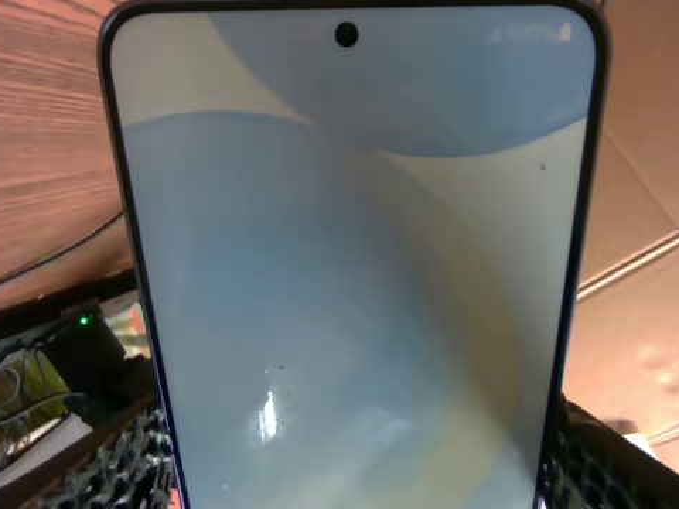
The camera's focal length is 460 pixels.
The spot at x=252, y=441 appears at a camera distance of 8.9 centimetres.
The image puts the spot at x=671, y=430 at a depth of 78.8 centimetres.
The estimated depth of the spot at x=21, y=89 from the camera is 23.1 centimetres.
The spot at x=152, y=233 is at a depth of 7.8 centimetres.
